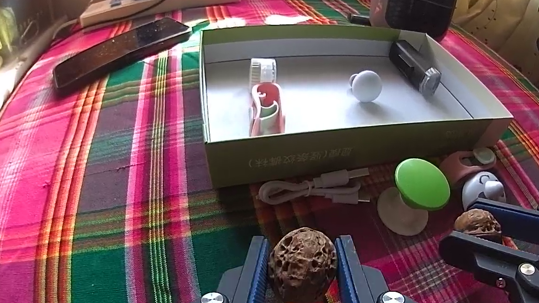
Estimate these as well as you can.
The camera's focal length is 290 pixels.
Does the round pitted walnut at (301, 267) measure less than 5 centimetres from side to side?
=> yes
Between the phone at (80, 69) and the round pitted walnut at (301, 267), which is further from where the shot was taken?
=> the phone
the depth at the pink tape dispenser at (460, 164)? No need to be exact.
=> approx. 17 centimetres
